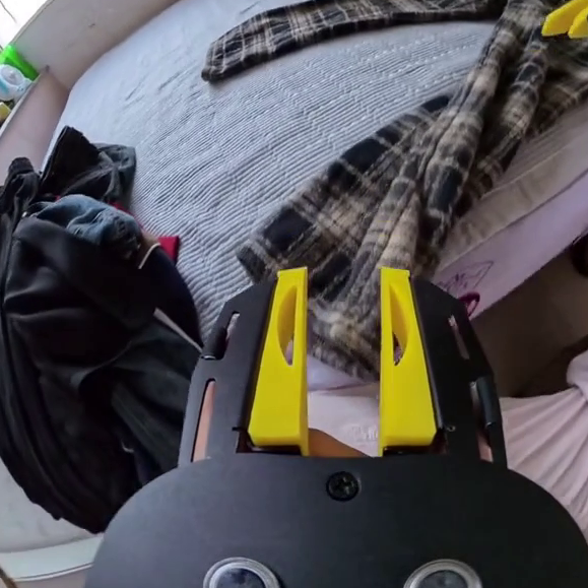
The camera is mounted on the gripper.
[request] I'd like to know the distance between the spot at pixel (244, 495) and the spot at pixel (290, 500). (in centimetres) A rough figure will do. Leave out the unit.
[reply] 1
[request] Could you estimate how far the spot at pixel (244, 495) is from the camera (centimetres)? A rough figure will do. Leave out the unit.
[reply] 5
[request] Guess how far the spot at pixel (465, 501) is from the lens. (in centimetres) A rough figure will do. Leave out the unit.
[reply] 4
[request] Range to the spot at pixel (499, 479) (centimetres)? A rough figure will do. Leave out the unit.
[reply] 4
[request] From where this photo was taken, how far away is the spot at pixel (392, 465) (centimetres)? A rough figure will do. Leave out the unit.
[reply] 5
